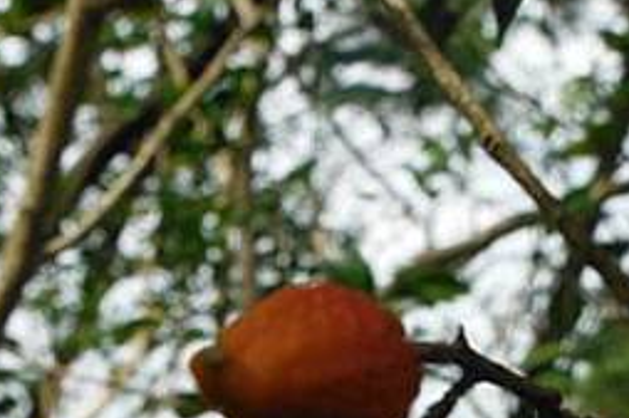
Compute the depth of the orange fruit seen at <313, 372> in camera coordinates. Report lengths in cm. Leave out the unit. 15.7
need distance the bare branch seen at <486, 122> to the orange fruit seen at <313, 372>
Report lengths in cm. Leave out the unit. 5.5
Please identify which of the bare branch seen at <486, 122> and pixel <290, 357> is nearest the camera. pixel <290, 357>
